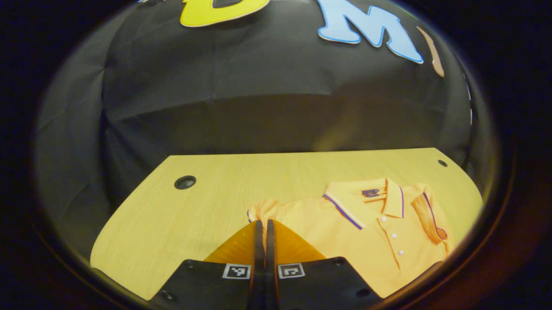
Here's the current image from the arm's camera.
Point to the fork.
I don't see the fork anywhere in the frame.

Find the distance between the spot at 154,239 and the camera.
Measured from the camera, the spot at 154,239 is 15.4 cm away.

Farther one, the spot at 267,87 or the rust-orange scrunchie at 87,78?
This image doesn't seem to have a rust-orange scrunchie in it.

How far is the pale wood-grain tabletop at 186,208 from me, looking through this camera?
Seen from the camera, the pale wood-grain tabletop at 186,208 lies at a depth of 23.4 cm.

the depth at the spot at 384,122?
From the lens, the spot at 384,122 is about 37.4 cm away.

